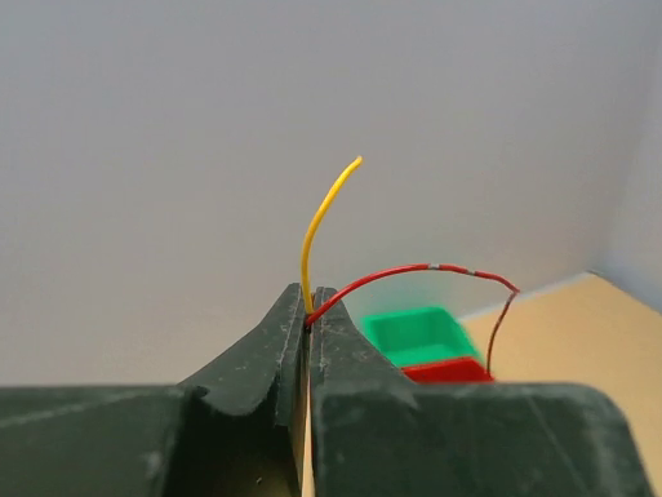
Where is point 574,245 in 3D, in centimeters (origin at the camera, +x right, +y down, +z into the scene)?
(45.5, -0.5, 93.6)

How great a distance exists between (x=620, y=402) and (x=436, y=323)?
293 mm

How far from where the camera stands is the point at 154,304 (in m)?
0.65

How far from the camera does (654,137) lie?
2.872 feet

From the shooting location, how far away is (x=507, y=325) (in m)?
0.91

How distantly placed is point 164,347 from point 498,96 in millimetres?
577

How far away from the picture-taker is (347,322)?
113 mm

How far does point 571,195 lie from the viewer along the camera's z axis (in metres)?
0.86

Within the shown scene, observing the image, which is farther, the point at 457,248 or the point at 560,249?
the point at 560,249

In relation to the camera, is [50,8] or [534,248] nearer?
[50,8]

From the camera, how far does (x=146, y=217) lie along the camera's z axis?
58.4cm

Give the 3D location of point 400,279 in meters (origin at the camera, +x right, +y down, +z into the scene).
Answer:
(0.111, 0.049, 0.803)

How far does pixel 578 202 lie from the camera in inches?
34.60

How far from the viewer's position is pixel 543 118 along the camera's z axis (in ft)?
2.47

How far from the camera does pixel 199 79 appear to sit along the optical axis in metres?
0.53

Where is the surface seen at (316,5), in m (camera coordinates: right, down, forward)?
(-0.015, -0.264, 0.542)

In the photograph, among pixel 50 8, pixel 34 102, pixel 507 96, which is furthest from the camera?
pixel 507 96

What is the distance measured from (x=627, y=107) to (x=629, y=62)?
0.255ft

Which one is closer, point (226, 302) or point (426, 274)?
point (226, 302)

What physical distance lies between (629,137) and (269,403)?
95.7 centimetres

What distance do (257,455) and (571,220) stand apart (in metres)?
0.95

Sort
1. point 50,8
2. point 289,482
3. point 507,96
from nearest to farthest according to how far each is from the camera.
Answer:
1. point 289,482
2. point 50,8
3. point 507,96

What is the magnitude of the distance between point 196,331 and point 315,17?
0.43m
